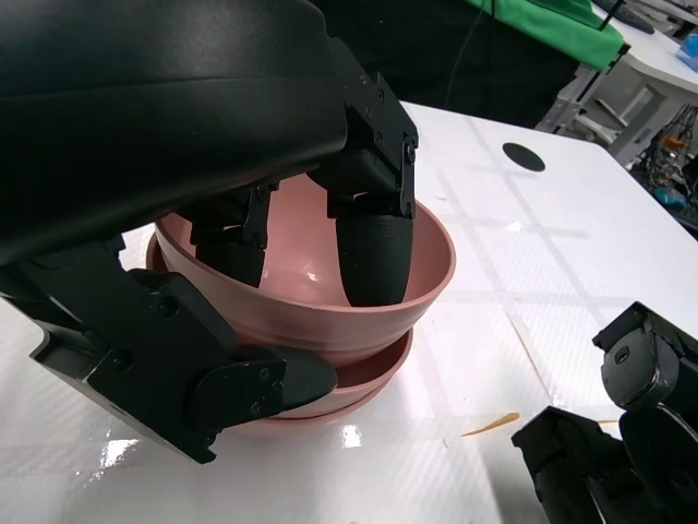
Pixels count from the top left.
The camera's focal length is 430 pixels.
1. checking depth order, point (183, 84) or point (420, 239) nearer the camera?
Closer: point (183, 84)
2. Depth reading at point (518, 338) in millimetres?
Depth: 311 millimeters.
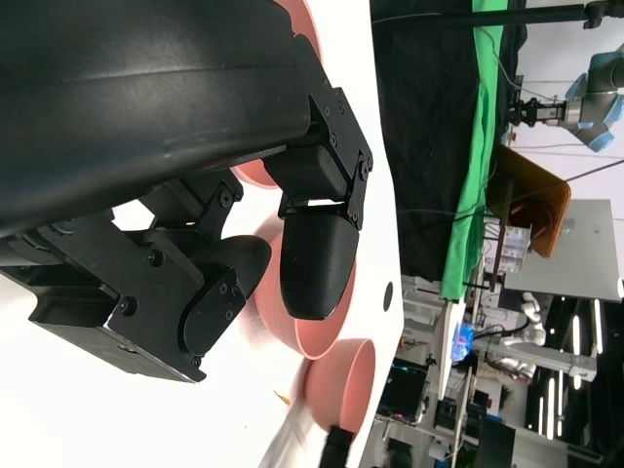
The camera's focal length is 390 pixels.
3. checking depth order, point (540, 323) or point (475, 215) nearer the camera?
Closer: point (475, 215)
4. Depth reading at point (278, 324) in millimetres?
Depth: 296 millimeters.
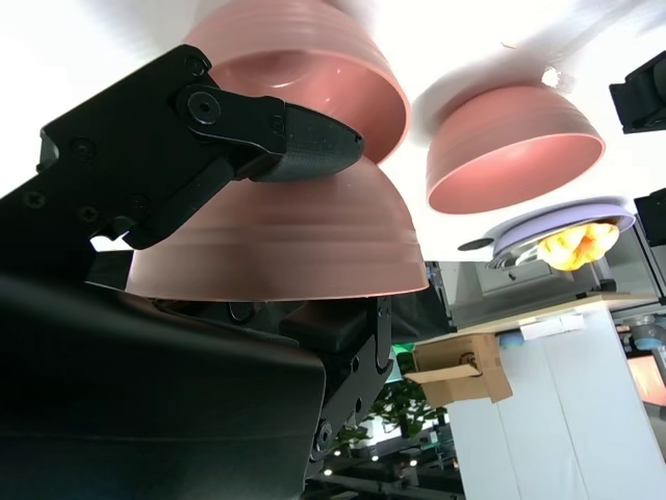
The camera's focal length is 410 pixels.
5. checking depth order, point (480, 357) or point (265, 22) nearer the camera?
Closer: point (265, 22)
6. Depth reading at point (511, 19) in millimetres?
Depth: 208 millimeters.
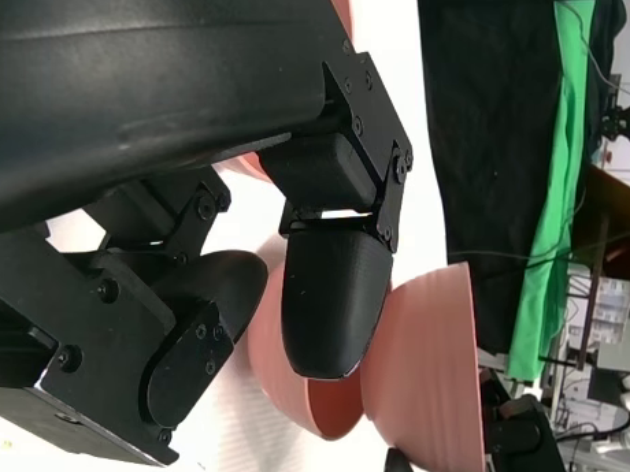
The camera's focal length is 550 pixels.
7. checking depth order, point (538, 292) or point (388, 227) nearer the camera?
Closer: point (388, 227)
8. Depth reading at point (188, 329) in millimetres?
Depth: 103 millimeters.
